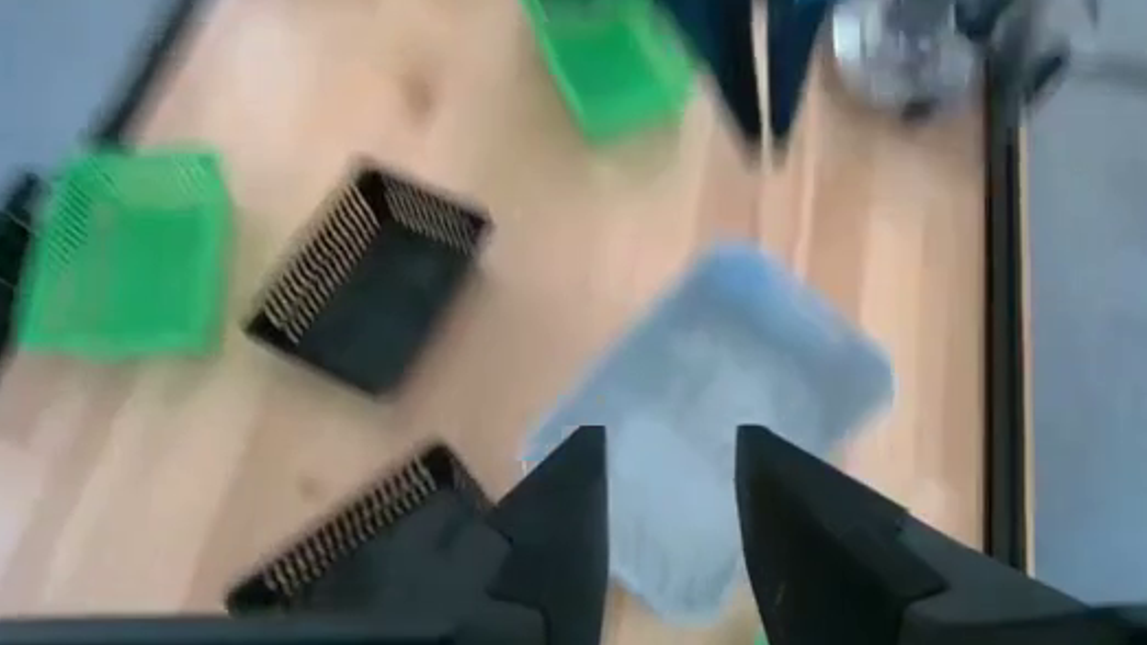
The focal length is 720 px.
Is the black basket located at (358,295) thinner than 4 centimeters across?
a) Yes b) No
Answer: b
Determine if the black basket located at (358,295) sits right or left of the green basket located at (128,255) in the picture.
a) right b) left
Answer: a
